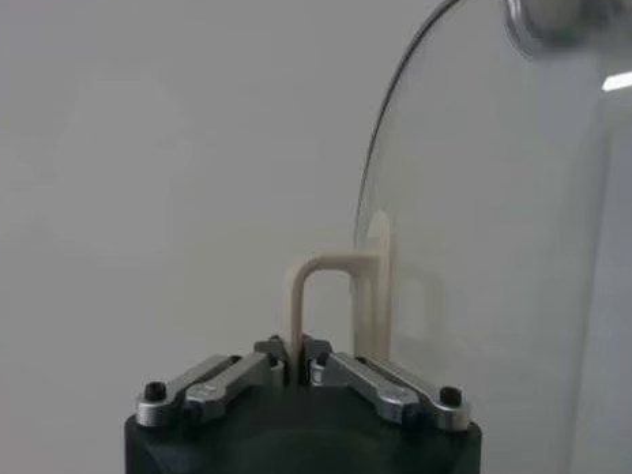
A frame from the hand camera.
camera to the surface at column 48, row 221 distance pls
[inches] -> The distance from the camera to the surface at column 48, row 221 is 22.3 in.
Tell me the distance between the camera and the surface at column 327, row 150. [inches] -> Relative to the camera, the surface at column 327, row 150 sits at a depth of 22.2 in.
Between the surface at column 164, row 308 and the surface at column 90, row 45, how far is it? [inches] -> distance from the surface at column 90, row 45 to the surface at column 164, row 308 is roughly 13.7 in
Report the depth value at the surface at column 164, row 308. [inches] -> The depth of the surface at column 164, row 308 is 23.0 in.
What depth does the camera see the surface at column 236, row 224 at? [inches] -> The distance from the camera to the surface at column 236, row 224 is 22.6 in.
